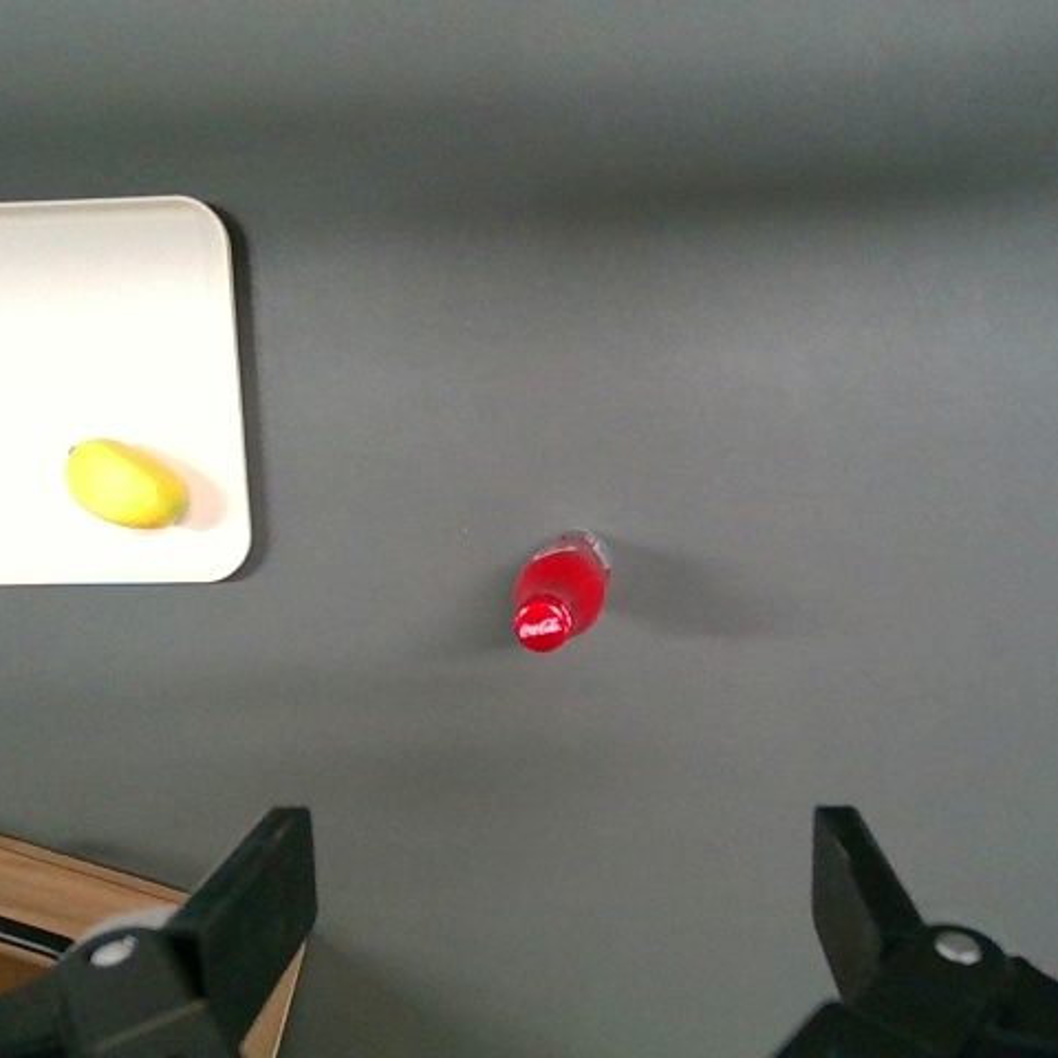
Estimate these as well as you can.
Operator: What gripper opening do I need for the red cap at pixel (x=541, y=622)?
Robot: 2.7 centimetres.
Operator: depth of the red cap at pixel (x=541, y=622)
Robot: 41.8 centimetres.
